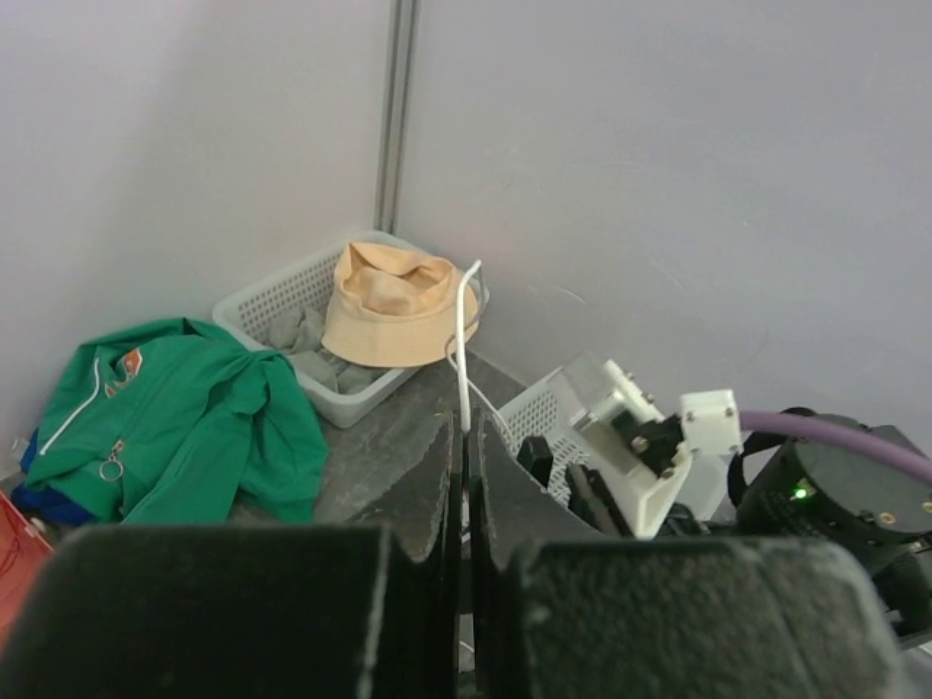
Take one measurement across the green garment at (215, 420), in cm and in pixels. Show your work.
Real size ≈ 29.8 cm
Edges: (42, 420), (316, 420)
Size in pixels = 316 − 42 = 274 px
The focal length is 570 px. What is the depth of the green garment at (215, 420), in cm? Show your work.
Distance = focal length × real size / size in pixels = 570 × 29.8 / 274 = 62.0 cm
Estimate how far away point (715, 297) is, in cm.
71.3
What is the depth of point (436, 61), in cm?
79.9
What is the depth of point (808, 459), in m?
0.223
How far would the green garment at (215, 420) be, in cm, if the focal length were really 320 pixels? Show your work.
Distance = focal length × real size / size in pixels = 320 × 29.8 / 274 = 34.8 cm
